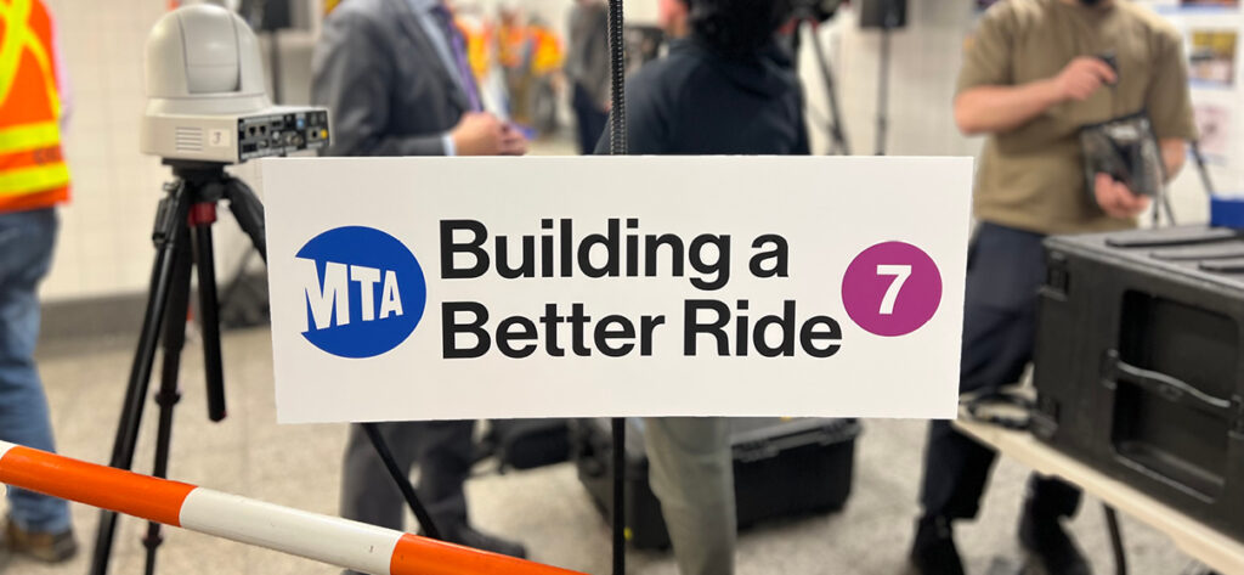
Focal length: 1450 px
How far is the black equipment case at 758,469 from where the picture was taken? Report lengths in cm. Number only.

452.9

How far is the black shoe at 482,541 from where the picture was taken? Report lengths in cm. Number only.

433.6

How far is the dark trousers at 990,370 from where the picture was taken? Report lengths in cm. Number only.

420.1

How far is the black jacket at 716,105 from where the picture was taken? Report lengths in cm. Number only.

348.5

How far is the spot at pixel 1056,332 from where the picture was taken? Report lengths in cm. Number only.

347.2

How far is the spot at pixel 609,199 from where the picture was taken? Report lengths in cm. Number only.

261.4

